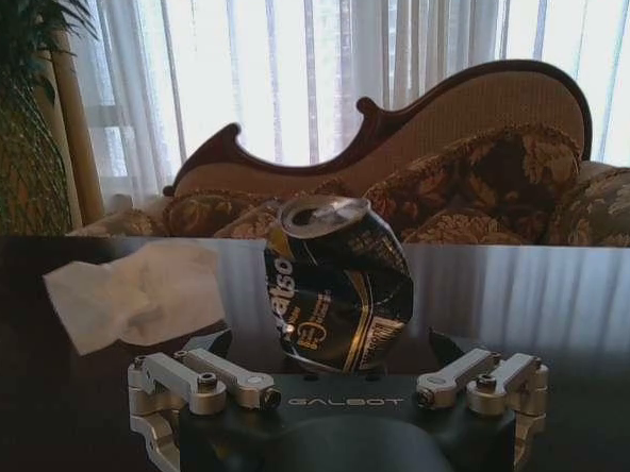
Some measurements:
**Question:** how much further is pixel column 175, row 30 than the can near column 337, row 288 from the cam
Give it in cm. Just the number.
**Answer:** 200

**Question:** is pixel column 471, row 4 further away than 300 cm from cam
**Answer:** No.

**Question:** Taking 20 cm as the threshold, is the tissue near column 136, row 293 beyond it from the camera?
**Answer:** Yes.

**Question:** What is the distance between the camera and pixel column 580, row 56? Give it in cm. Just the number.
**Answer:** 195

**Question:** Which has the lower depth value, pixel column 265, row 41 or pixel column 147, row 183?
**Answer:** pixel column 265, row 41

**Question:** Give me the range from the camera to pixel column 354, row 30. Give it in cm. Just the number.
**Answer:** 208

**Question:** From this vantage point, how far off is pixel column 593, row 19? Give it in cm. Just the number.
**Answer:** 191

